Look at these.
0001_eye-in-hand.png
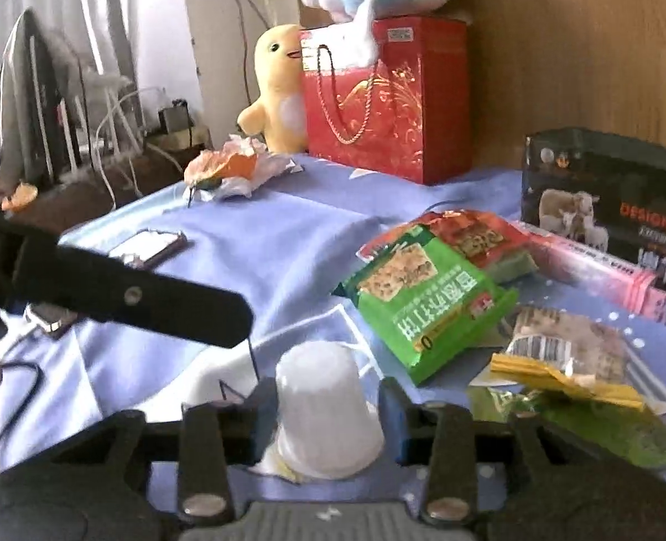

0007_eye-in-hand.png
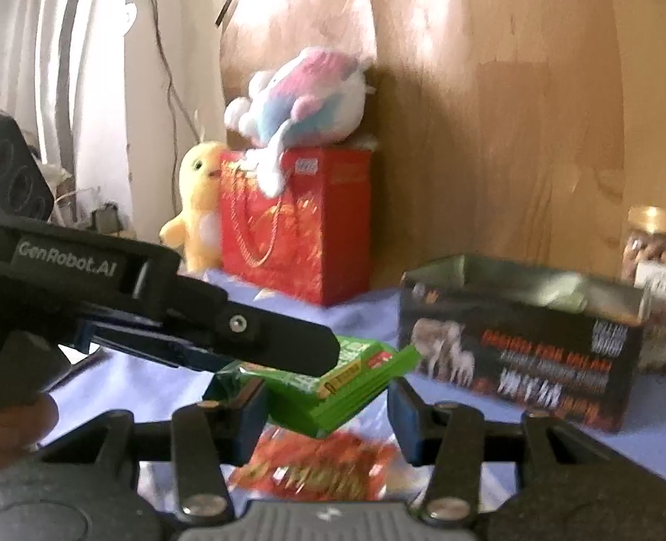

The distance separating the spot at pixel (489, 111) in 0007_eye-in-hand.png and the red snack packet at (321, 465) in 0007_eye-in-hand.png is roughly 42 centimeters.
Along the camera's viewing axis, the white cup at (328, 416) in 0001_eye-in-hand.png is 13 centimeters out.
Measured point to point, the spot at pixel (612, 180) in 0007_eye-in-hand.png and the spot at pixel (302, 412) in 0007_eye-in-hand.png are 42 centimeters apart.
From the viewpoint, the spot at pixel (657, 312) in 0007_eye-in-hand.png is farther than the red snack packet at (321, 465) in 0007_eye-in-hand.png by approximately 7 centimeters.
